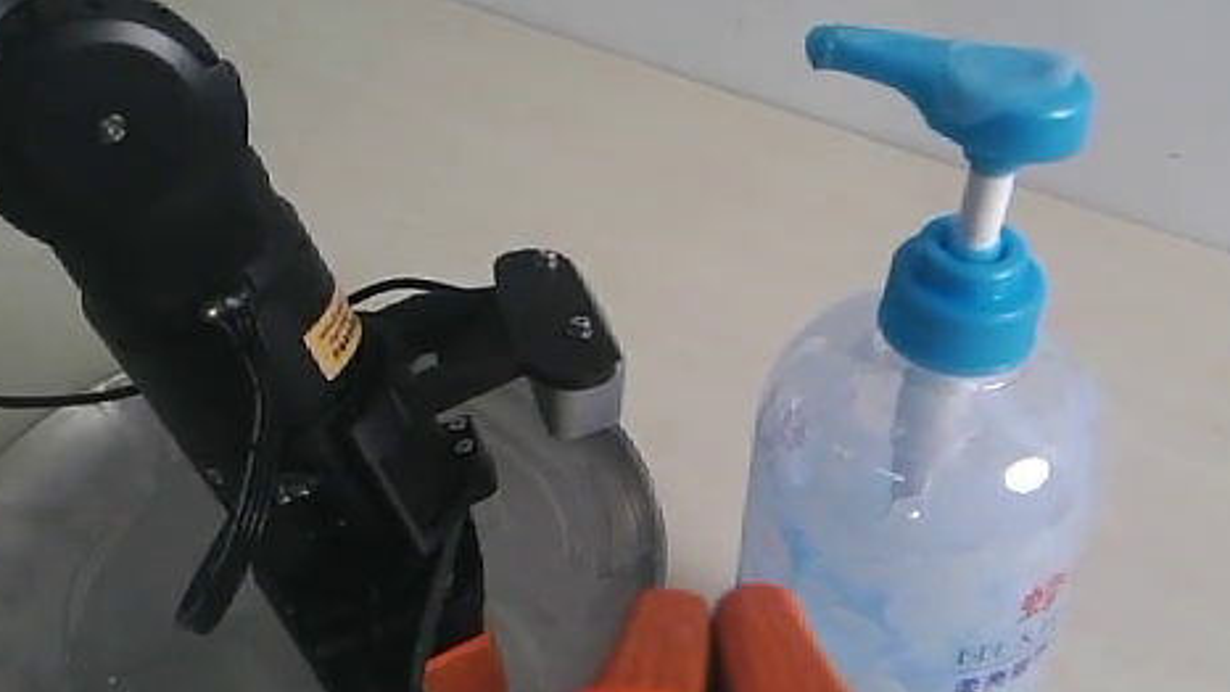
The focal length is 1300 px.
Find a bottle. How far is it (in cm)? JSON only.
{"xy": [925, 445], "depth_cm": 29.7}
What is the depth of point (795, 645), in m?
0.102
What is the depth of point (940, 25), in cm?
68.2
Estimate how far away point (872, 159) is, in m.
0.724
